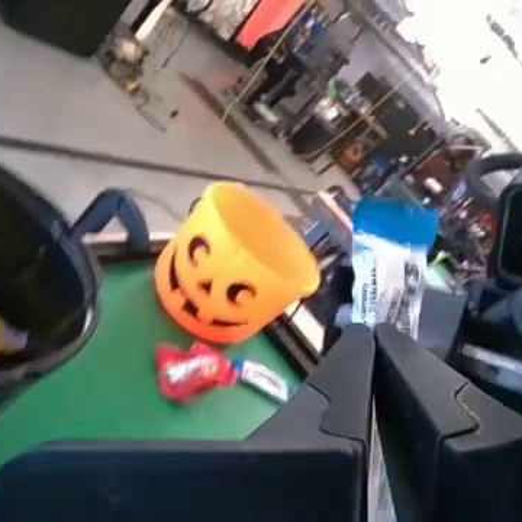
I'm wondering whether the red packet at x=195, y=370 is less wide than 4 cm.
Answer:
nope
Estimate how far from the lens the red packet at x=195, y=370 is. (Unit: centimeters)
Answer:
46.9 cm
